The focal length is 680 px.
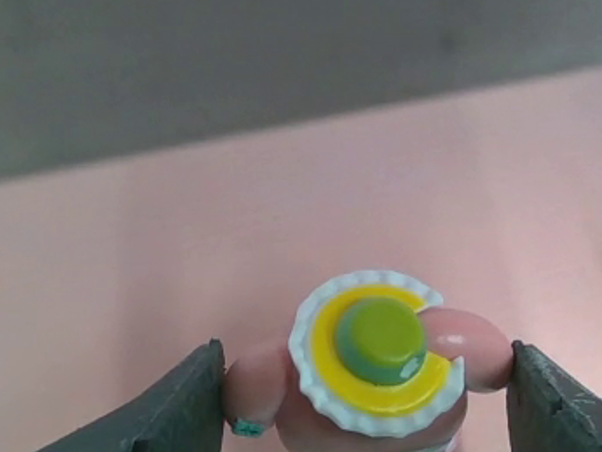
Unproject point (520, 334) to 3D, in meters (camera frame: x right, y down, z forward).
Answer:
(0.061, 0.030, 0.182)

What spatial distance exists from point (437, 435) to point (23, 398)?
11.8 cm

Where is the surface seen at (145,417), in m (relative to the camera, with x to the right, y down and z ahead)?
(-0.023, 0.029, 0.104)

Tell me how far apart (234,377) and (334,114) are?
0.420ft

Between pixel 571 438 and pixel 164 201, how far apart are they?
0.158 metres

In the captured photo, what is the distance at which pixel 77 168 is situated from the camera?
0.232 metres

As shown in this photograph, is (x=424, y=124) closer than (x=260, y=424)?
No

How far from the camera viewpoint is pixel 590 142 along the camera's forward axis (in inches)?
8.63

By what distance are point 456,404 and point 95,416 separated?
0.103 m

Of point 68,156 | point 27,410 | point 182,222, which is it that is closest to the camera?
point 27,410

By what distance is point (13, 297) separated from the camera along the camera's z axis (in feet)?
0.674

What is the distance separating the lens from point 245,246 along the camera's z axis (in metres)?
0.208

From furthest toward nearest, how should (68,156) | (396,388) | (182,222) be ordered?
(68,156) > (182,222) > (396,388)

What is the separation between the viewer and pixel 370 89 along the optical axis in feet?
0.788

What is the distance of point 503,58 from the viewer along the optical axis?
242 mm

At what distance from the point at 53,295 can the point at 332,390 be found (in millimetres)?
116

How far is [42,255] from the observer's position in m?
0.213

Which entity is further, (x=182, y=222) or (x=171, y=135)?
(x=171, y=135)

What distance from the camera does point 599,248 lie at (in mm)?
195

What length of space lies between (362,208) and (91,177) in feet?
0.289

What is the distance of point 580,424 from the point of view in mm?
92

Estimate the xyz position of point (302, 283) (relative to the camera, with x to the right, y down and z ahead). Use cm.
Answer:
(0.1, 1.7, 19.9)
